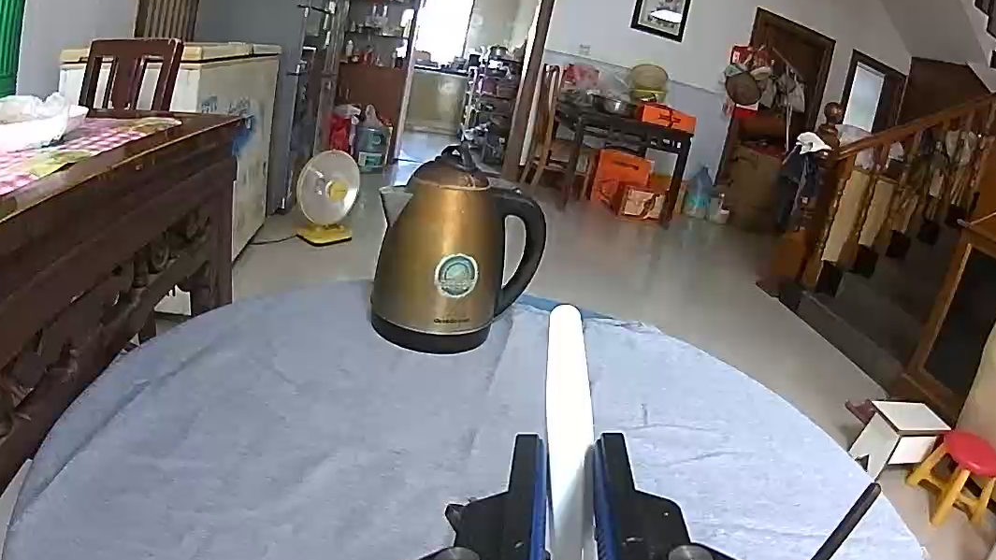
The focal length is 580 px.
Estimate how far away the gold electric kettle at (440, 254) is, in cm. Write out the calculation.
Real size ≈ 22.2 cm
Opposite edges: (379, 332), (495, 185)
Size in pixels = √((495 - 379)² + (332 - 185)²) = 187 px
Depth = focal length × real size / size in pixels = 580 × 22.2 / 187 = 68.9 cm
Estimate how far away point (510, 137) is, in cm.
455.9
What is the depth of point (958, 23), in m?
3.757
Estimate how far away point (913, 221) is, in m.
3.125
